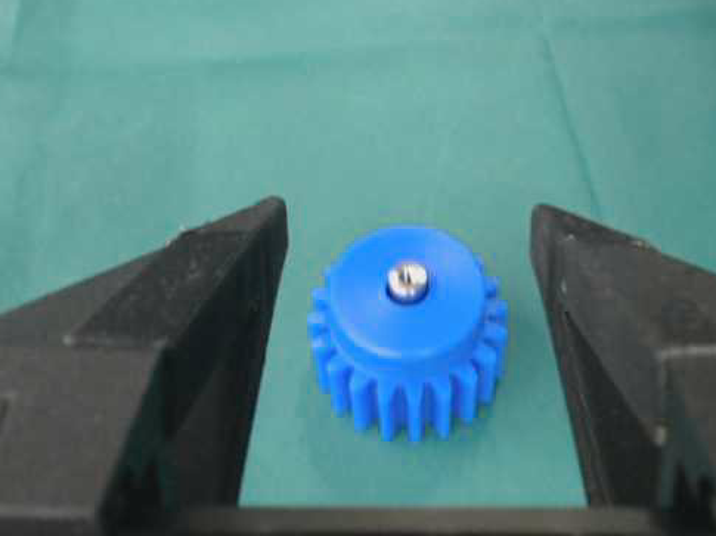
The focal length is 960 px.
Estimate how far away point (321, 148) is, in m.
0.393
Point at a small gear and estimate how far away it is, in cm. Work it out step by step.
Position in the image: (406, 322)
Endpoints: (408, 226), (408, 433)
Apparent size = 433 - 226 = 207 px
True size ≈ 6.7 cm
Distance = focal length × true size / apparent size = 960 × 6.7 / 207 = 31.1 cm
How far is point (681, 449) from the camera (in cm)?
9.1
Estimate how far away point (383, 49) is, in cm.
42.9
